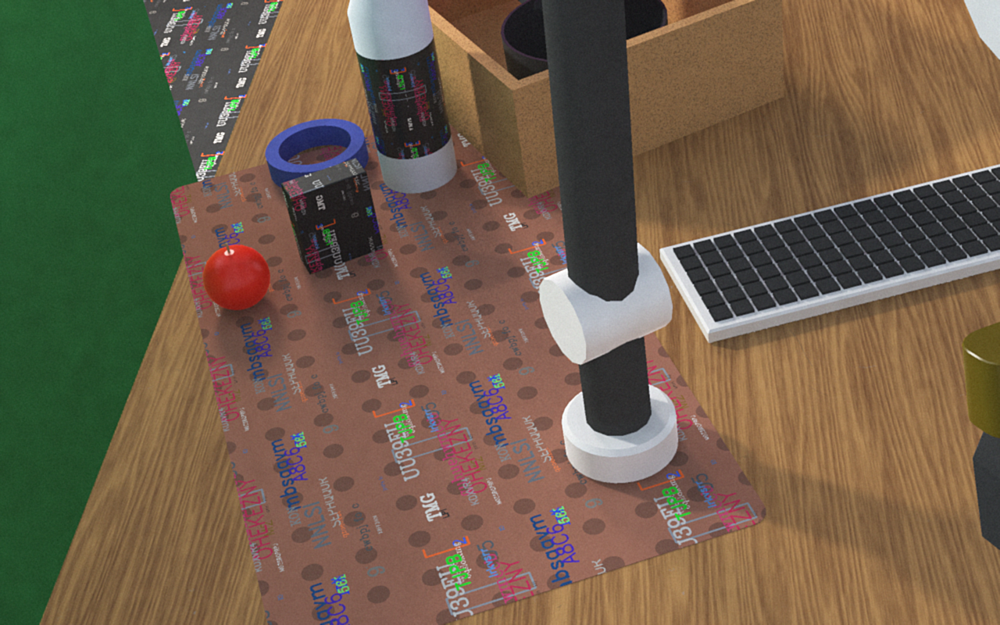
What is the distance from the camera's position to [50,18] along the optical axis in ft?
6.519

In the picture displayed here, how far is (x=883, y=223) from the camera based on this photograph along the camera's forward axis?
133.5 centimetres

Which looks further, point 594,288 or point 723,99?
point 723,99

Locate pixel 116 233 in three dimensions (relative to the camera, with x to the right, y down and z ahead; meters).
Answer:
(-0.548, -0.112, 2.165)

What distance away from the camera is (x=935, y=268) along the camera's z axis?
1281mm

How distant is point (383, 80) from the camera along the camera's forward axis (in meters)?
1.433

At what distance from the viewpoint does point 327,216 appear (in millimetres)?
1394

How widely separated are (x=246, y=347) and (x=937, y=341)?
0.591 metres

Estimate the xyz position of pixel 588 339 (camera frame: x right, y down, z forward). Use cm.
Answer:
(6.2, 1.9, 105.6)

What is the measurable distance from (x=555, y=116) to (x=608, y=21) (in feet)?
0.269

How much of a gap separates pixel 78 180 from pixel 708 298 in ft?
3.529

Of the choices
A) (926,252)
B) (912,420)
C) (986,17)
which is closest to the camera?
(986,17)

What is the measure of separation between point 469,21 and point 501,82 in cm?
38.9

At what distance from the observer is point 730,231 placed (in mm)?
1362

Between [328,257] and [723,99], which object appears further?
[723,99]

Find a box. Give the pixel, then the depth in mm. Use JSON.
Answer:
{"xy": [333, 216], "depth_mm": 1396}

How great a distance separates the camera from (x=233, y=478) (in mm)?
1211

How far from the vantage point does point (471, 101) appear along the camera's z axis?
1.516 m
